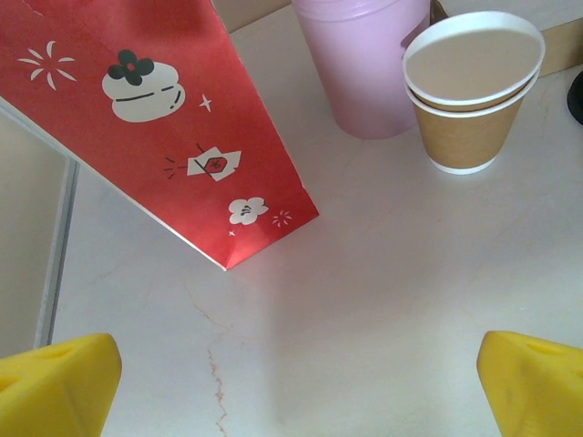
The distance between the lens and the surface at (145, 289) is 38.0 centimeters.
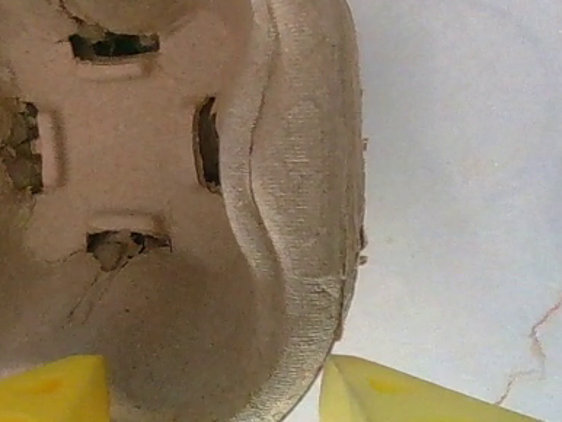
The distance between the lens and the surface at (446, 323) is 17.4 centimeters.
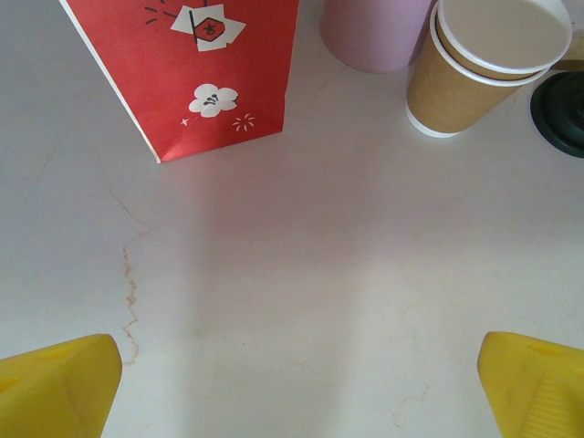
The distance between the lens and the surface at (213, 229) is 28.5 centimeters.
